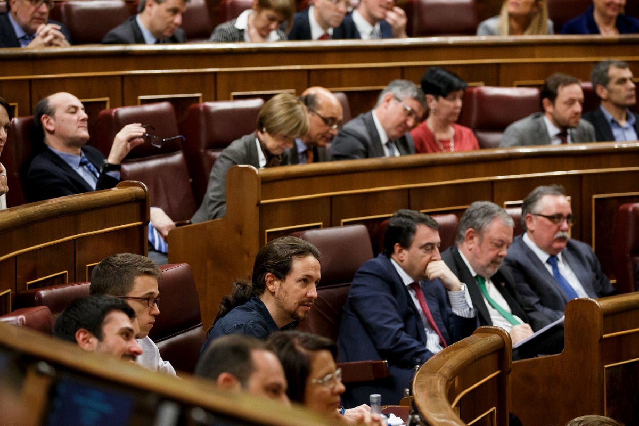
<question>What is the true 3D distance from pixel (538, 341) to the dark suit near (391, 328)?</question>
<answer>0.51 m</answer>
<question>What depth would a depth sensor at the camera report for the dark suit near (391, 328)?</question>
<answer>4.78 m</answer>
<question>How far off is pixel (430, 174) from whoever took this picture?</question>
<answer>5.50 m</answer>
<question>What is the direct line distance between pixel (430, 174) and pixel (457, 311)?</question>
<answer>0.73 m</answer>
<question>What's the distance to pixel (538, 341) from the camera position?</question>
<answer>4.80 m</answer>
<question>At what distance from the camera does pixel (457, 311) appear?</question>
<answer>4.97 m</answer>
